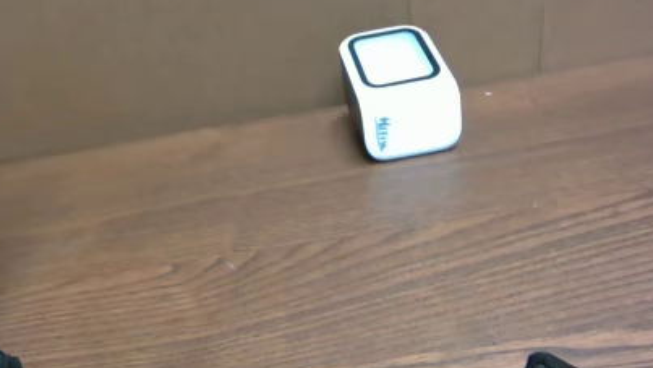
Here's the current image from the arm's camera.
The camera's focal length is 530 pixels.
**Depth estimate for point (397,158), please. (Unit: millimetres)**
502 mm

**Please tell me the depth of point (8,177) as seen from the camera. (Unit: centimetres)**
56.6 cm

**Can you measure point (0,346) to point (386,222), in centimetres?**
29.3 cm

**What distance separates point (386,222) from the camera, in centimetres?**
41.8 cm

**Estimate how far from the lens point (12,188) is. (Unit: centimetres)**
54.0 cm

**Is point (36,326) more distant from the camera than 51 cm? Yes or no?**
no

